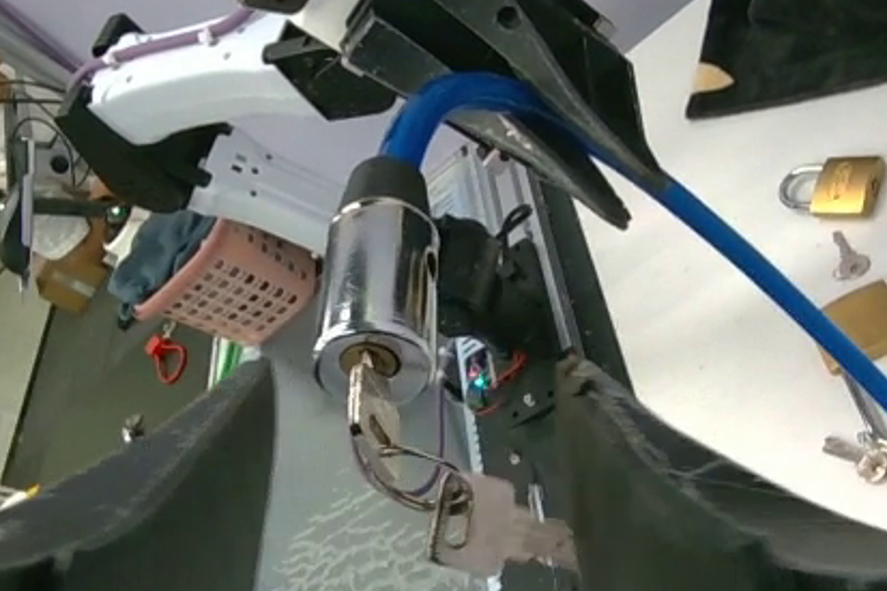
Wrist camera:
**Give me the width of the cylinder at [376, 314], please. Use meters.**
roughly 0.023 m

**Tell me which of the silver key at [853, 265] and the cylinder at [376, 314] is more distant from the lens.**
The silver key is further.

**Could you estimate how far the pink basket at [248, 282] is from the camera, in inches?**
Maybe 41.3 in.

